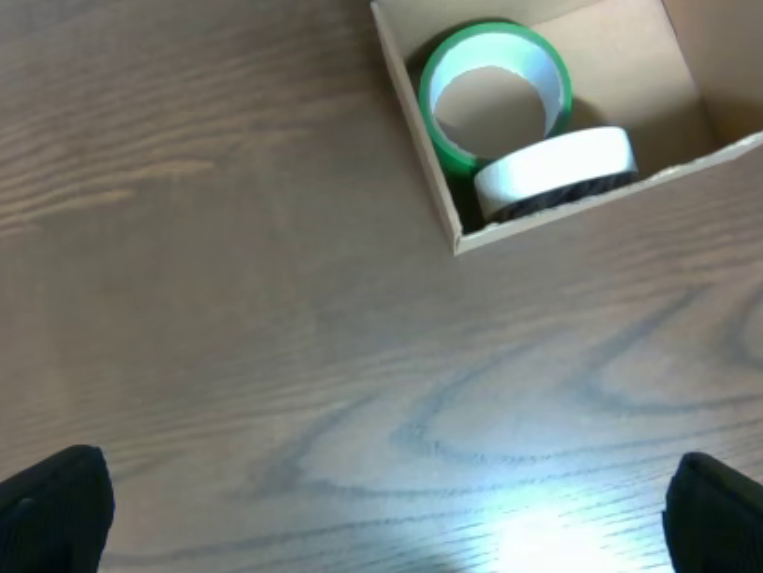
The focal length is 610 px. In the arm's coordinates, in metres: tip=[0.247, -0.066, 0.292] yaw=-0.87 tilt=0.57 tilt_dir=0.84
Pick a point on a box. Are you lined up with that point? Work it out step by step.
Box: pixel (654, 6)
Going straight down, the gripper lands at: (422, 370)
Error right in the image ~ 0.154 m
Error up in the image ~ 0.242 m
Image right, in the arm's axes = (cos(yaw), sin(yaw)) = (cos(-0.87), sin(-0.87)) = (0.645, -0.764)
Image up, in the arm's axes = (-sin(yaw), cos(yaw)) = (0.764, 0.645)
Move = error right * image right + error up * image up = 0.154 * (0.645, -0.764) + 0.242 * (0.764, 0.645) = (0.284, 0.038) m
Target = tip + move = (0.247, -0.066) + (0.284, 0.038) = (0.531, -0.028) m
Distance to move = sqrt(0.284**2 + 0.038**2) = 0.287 m
Lined up (within 0.02 m)? 0.287 >= 0.02, so no
